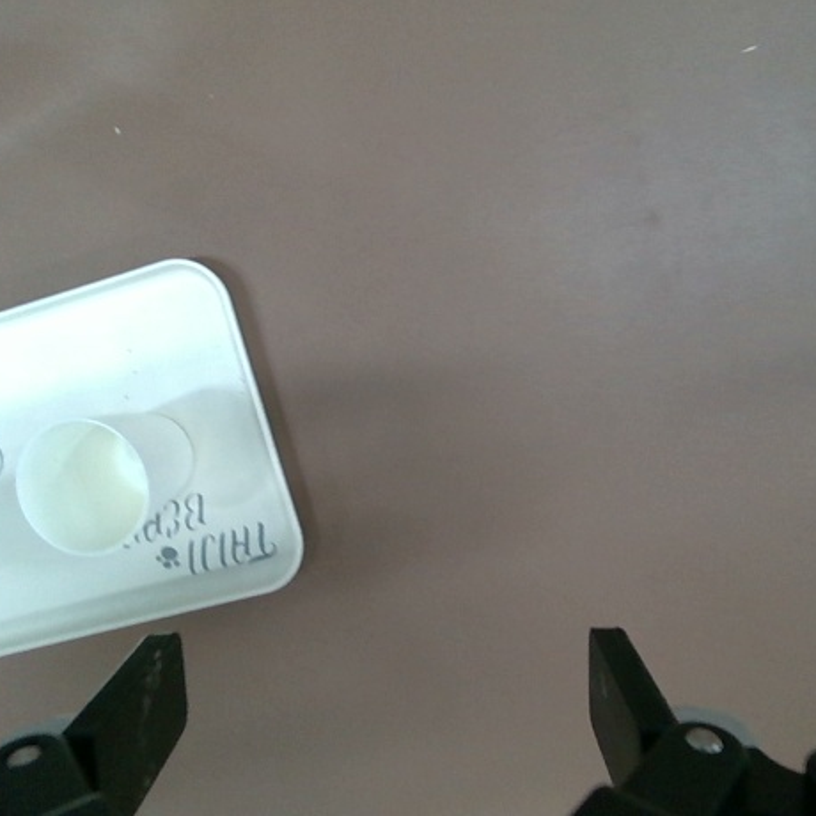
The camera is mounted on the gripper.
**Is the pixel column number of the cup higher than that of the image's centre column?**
No

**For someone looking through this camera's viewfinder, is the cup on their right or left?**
Left

